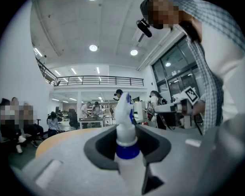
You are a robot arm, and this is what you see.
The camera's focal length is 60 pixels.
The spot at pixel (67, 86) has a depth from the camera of 2.53 m.
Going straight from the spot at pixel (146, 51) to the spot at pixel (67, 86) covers 4.96 m.
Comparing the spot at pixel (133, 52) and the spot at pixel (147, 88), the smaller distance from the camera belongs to the spot at pixel (133, 52).
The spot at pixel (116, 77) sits 3.61 m from the camera.
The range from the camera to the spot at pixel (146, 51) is 2.95 m.
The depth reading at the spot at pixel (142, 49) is 2.87 m.
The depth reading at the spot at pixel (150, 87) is 3.26 m.
